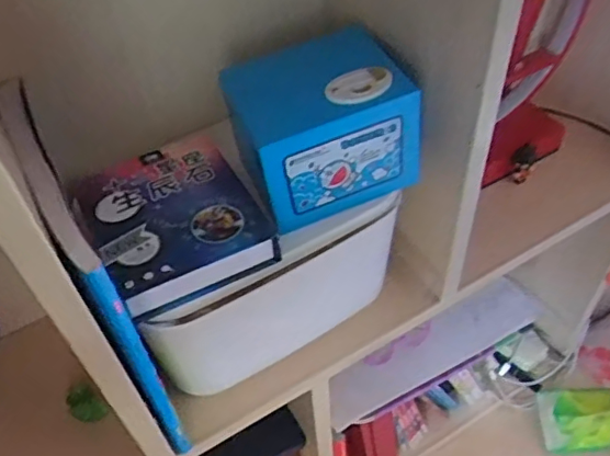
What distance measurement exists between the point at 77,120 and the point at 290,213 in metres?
0.19

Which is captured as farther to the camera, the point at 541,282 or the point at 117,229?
the point at 541,282

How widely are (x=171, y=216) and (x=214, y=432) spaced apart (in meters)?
0.21

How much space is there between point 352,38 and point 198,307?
234 millimetres

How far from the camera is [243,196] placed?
0.46 m

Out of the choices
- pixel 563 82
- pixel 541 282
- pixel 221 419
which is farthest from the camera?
pixel 541 282

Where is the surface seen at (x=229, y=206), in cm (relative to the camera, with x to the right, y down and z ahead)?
(-5.5, -1.6, 45.5)

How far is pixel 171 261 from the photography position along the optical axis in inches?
16.54

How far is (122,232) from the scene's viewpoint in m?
0.45

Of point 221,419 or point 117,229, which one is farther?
point 221,419

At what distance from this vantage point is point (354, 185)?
1.545 ft

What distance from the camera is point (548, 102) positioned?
0.74 meters

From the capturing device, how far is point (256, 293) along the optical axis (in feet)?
1.55

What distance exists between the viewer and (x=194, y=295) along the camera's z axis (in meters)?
0.44

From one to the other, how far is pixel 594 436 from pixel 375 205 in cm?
69.7

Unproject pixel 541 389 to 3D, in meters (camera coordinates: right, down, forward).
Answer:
(0.389, 0.266, 1.025)

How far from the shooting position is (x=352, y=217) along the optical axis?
1.599 feet

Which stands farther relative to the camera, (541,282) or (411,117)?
(541,282)

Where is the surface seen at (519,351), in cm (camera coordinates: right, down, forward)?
(35.3, 20.3, 102.7)

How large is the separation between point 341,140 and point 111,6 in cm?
19.2

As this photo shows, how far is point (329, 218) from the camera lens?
0.48m

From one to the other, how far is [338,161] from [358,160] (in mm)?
17

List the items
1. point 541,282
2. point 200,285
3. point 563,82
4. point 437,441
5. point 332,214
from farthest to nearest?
1. point 437,441
2. point 541,282
3. point 563,82
4. point 332,214
5. point 200,285
